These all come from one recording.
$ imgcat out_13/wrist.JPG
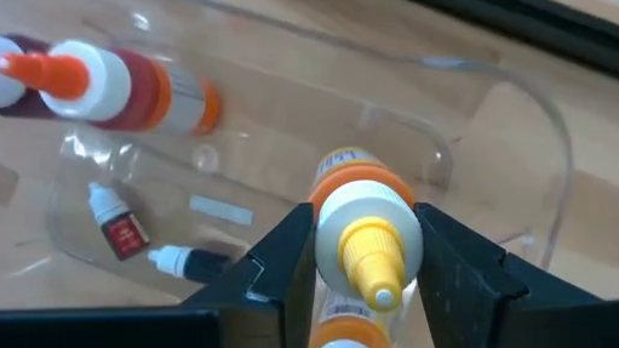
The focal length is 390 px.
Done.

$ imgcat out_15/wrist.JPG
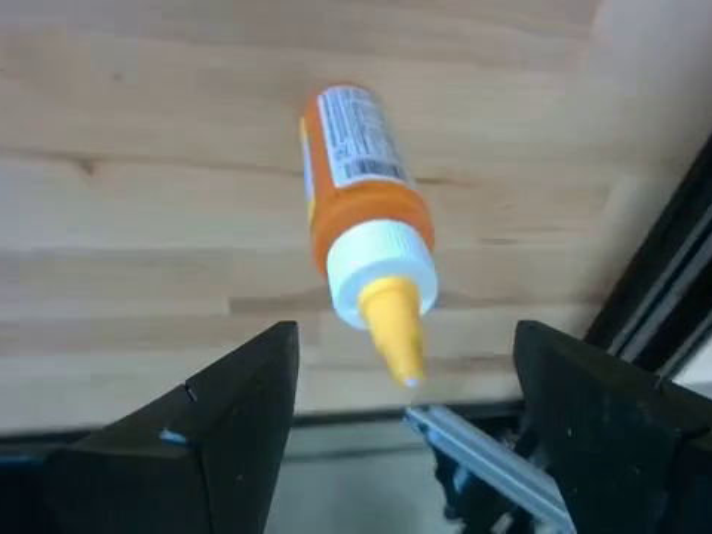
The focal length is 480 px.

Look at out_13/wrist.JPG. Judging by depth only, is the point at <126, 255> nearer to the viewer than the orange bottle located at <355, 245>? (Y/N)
N
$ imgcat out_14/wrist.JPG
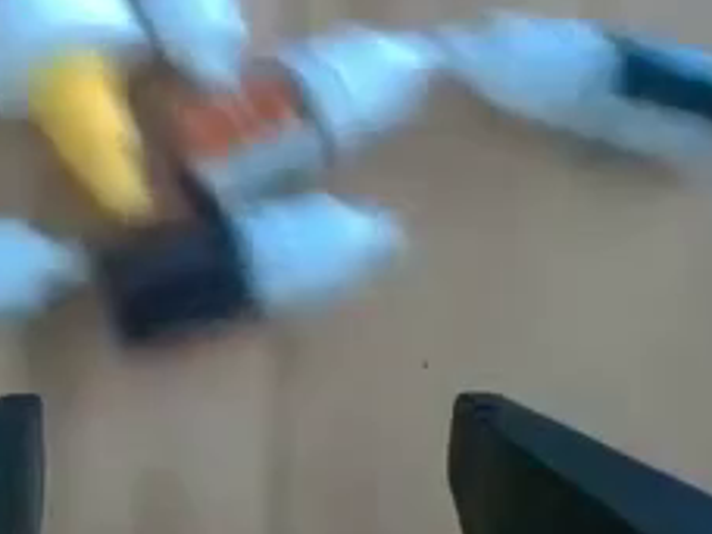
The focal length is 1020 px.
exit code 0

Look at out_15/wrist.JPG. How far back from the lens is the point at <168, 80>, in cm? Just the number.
17.2
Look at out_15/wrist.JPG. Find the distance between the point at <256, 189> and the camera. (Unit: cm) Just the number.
20.6
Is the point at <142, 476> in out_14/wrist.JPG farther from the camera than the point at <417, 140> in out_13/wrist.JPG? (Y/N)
N
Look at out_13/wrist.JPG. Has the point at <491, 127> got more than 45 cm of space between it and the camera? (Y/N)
N
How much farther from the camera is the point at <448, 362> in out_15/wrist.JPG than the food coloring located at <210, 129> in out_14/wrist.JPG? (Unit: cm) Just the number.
14.9
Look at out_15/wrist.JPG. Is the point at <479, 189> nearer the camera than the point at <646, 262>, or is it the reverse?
point at <479, 189>
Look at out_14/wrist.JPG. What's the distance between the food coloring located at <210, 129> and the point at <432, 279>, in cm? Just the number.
4.7
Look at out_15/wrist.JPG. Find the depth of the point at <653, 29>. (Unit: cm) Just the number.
17.9
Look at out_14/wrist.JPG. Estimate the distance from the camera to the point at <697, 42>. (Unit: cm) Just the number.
19.8
